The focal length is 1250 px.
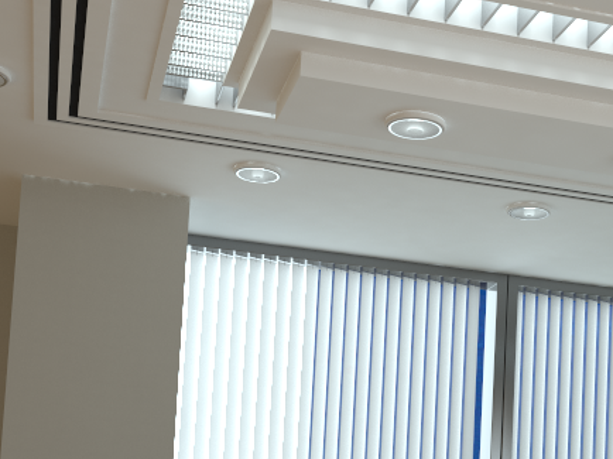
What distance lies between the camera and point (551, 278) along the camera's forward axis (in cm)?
739

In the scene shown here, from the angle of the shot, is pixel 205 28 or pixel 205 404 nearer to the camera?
pixel 205 28

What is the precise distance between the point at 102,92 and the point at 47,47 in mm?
436

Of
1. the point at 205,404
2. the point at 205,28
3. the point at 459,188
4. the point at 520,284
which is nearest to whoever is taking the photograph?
the point at 205,28

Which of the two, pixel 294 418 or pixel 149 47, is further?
pixel 294 418

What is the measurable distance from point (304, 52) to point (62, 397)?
2.38m

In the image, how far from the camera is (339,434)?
23.1 feet

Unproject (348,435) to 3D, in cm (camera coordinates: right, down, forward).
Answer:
(23, 115, 701)

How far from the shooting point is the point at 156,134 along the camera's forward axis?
5.56 m

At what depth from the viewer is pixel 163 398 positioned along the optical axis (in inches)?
239

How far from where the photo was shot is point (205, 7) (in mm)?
4426

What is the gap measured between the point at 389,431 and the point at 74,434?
1930mm

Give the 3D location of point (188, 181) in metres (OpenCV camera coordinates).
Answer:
(-0.55, -0.22, 6.16)

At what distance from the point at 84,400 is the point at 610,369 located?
3.23 meters

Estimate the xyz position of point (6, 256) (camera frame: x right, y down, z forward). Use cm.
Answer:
(-162, 16, 705)

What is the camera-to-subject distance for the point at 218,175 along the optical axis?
6.04m

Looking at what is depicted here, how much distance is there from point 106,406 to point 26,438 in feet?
1.31

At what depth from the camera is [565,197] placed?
5.92 metres

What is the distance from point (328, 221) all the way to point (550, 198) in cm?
123

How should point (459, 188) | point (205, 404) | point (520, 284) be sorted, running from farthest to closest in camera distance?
1. point (520, 284)
2. point (205, 404)
3. point (459, 188)

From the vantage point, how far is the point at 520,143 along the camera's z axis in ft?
15.8

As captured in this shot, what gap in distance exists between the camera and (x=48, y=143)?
579 centimetres

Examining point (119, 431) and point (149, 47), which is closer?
point (149, 47)
